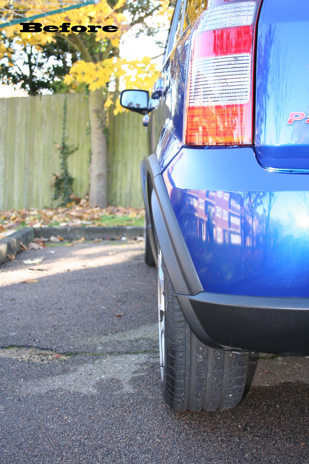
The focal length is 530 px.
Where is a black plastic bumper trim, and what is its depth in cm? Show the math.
Location: (172, 236)
Opposite edges: (148, 158), (188, 293)
Apparent size = √((188 − 148)² + (293 − 158)²) = 141 px
Real size ≈ 36.4 cm
Distance = focal length × real size ÷ apparent size = 530 × 36.4 ÷ 141 = 136.8 cm
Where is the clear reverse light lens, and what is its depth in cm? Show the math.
Location: (220, 81)
Opposite edges: (189, 90), (249, 71)
Apparent size = √((249 − 189)² + (90 − 71)²) = 63 px
Real size ≈ 15.5 cm
Distance = focal length × real size ÷ apparent size = 530 × 15.5 ÷ 63 = 130.4 cm
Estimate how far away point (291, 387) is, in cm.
176.4
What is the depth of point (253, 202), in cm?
125.4
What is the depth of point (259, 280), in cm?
125.8
